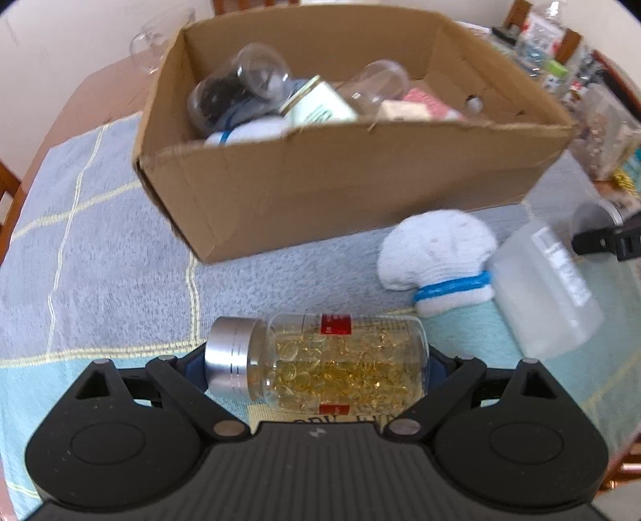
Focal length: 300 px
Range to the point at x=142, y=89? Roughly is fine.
That's 12 inches.

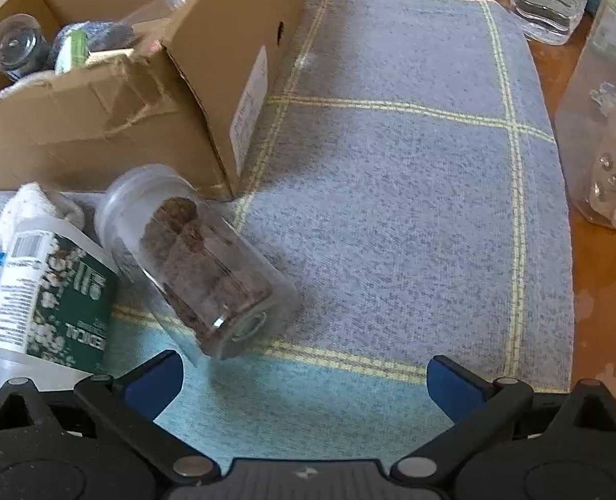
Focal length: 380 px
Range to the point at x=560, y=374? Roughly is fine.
That's 6 inches.

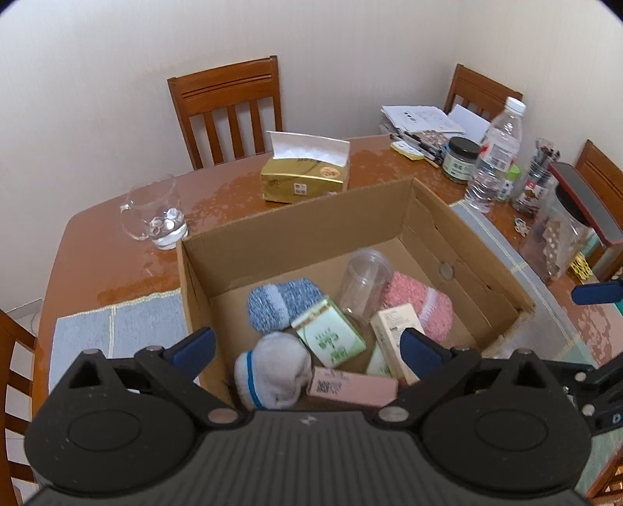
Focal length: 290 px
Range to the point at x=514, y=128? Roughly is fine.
That's 13 inches.

